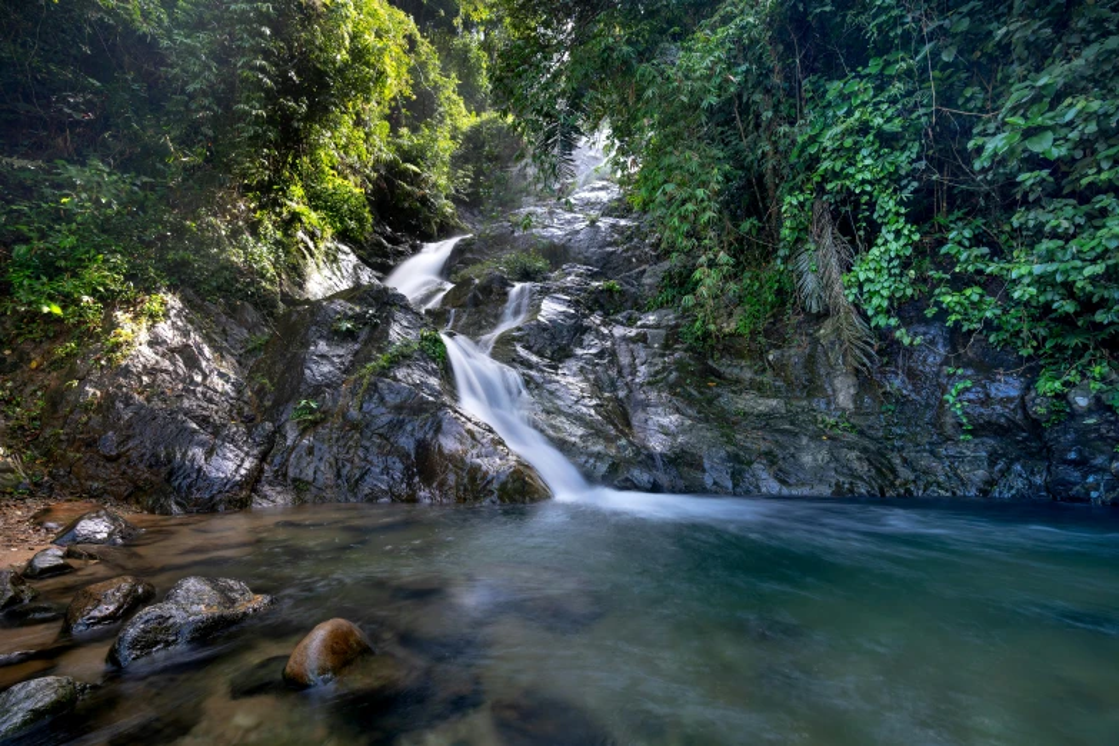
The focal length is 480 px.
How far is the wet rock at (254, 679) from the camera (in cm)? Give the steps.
Endpoints: (228, 682), (282, 674)
Real size ≈ 28.0 cm
Size in the image = √((282 - 228)² + (682 - 674)²) = 55 px
Depth = focal length × real size / size in the image = 480 × 28.0 / 55 = 244.4 cm
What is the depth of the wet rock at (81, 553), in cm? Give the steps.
Endpoints: (65, 552), (98, 553)
Real size ≈ 27.6 cm
Size in the image = √((98 - 65)² + (553 - 552)²) = 33 px
Depth = focal length × real size / size in the image = 480 × 27.6 / 33 = 401.5 cm
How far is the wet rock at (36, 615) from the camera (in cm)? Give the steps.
Endpoints: (0, 616), (64, 609)
Real size ≈ 41.4 cm
Size in the image = √((64 - 0)² + (616 - 609)²) = 64 px
Depth = focal length × real size / size in the image = 480 × 41.4 / 64 = 310.5 cm
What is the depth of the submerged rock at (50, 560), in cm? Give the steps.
Endpoints: (22, 573), (68, 561)
Real size ≈ 37.0 cm
Size in the image = √((68 - 22)² + (573 - 561)²) = 48 px
Depth = focal length × real size / size in the image = 480 × 37.0 / 48 = 370.0 cm
